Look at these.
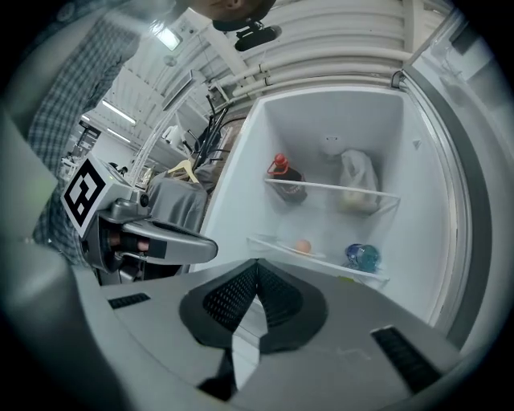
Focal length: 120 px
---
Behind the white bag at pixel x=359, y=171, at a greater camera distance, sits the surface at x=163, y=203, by 18.0 cm.
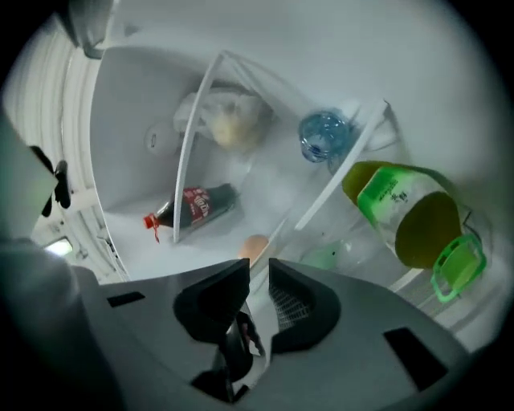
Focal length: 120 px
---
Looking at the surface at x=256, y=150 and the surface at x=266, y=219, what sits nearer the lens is the surface at x=256, y=150.
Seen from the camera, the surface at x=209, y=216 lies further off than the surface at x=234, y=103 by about 18.1 cm.
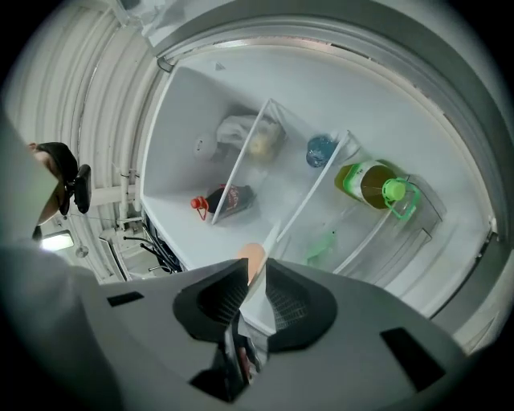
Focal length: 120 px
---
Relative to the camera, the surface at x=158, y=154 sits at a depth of 29.4 cm.
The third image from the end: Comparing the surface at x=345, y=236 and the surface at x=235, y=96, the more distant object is the surface at x=235, y=96.
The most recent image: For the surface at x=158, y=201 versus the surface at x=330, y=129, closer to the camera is the surface at x=330, y=129.
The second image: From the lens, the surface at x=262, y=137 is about 34.8 cm away.
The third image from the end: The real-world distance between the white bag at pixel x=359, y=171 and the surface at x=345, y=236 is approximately 28.7 cm.
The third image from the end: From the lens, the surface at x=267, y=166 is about 41.7 cm away.
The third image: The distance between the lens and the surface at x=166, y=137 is 28.5 cm.
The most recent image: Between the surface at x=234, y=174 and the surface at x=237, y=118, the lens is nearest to the surface at x=234, y=174.
